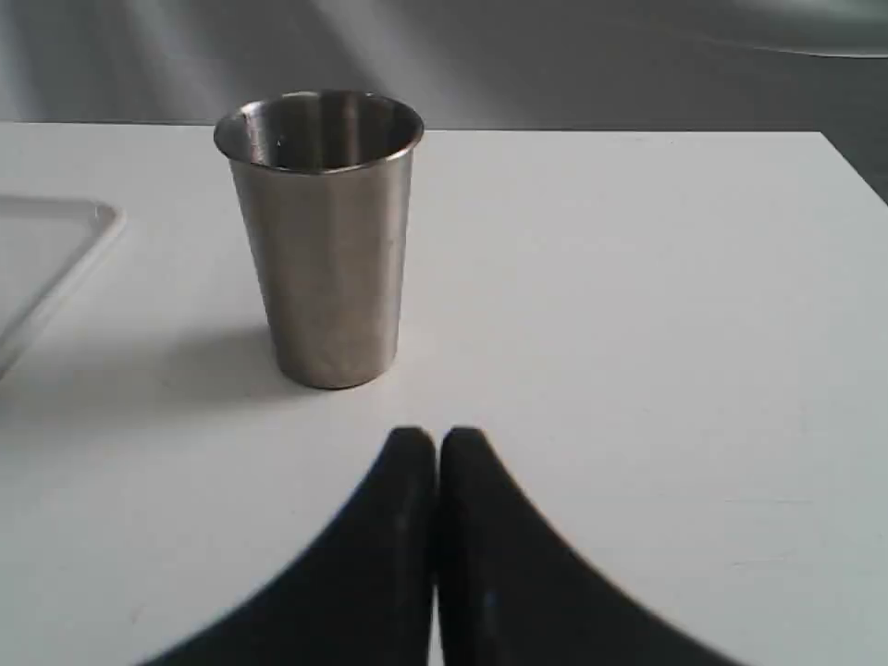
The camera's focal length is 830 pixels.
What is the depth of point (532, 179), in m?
0.618
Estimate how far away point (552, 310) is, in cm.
47.3
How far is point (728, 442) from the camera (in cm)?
38.6
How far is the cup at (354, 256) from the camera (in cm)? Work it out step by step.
Actual span ≈ 14.0 cm
Endpoints: (307, 91), (386, 369)
Span in pixels = √((386 - 307)² + (369 - 91)²) = 289 px
Distance = focal length · actual span / span in pixels = 830 · 14.0 / 289 = 40.2 cm
